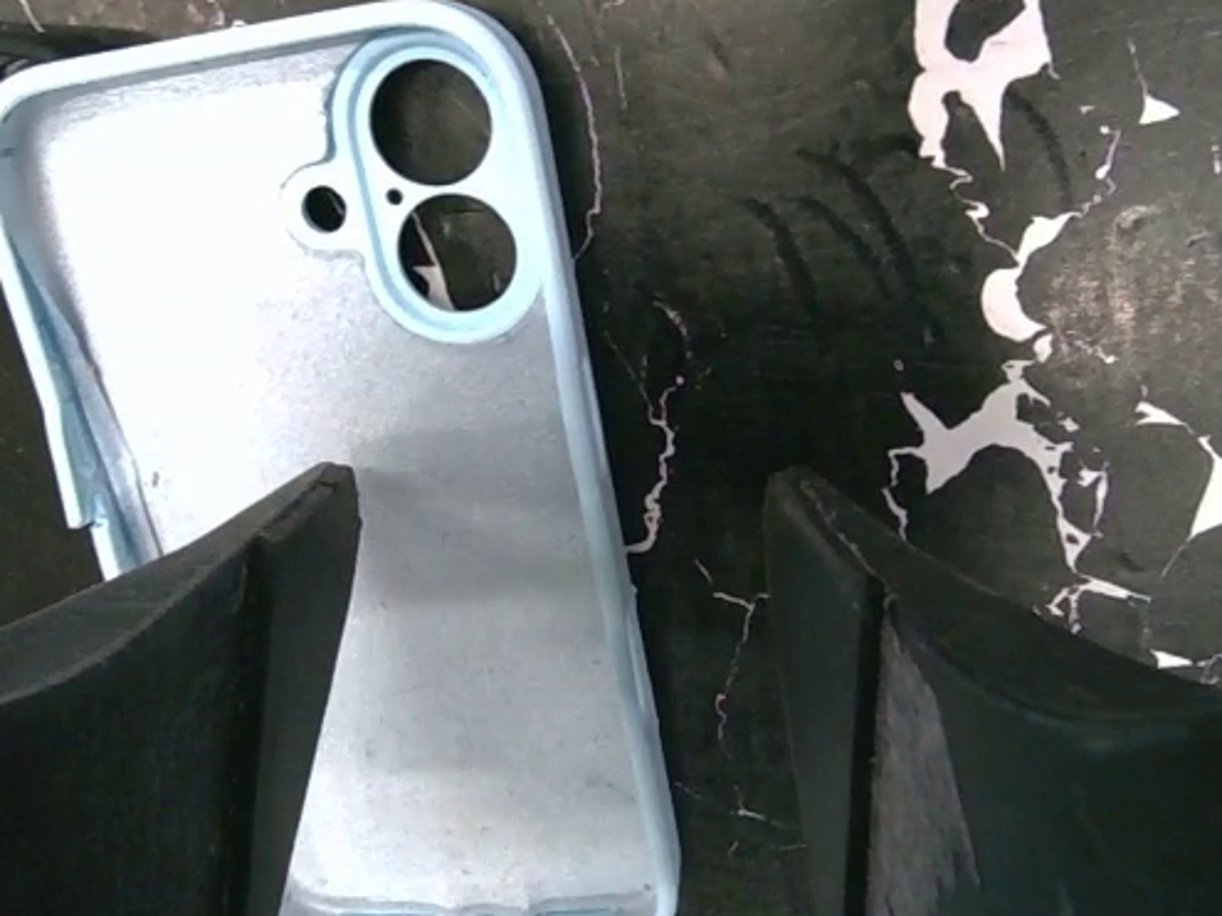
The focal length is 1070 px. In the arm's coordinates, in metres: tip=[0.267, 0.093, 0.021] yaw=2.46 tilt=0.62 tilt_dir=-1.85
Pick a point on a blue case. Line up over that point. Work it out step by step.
Blue case: pixel (304, 280)
Where the gripper would land: (565, 477)
Offset right in the image ≈ -0.035 m
Offset up in the image ≈ 0.028 m
Image right, in the arm's axes = (cos(yaw), sin(yaw)) = (cos(2.46), sin(2.46)) = (-0.777, 0.630)
Image up, in the arm's axes = (-sin(yaw), cos(yaw)) = (-0.630, -0.777)
Move = offset right · image right + offset up · image up = -0.035 · (-0.777, 0.630) + 0.028 · (-0.630, -0.777) = (0.010, -0.044) m
New position = tip + move = (0.267, 0.093) + (0.010, -0.044) = (0.277, 0.049) m
Distance to move = √(0.010² + (-0.044)²) = 0.045 m
Lined up before the move (within 0.02 m)? 0.045 ≥ 0.02, so no
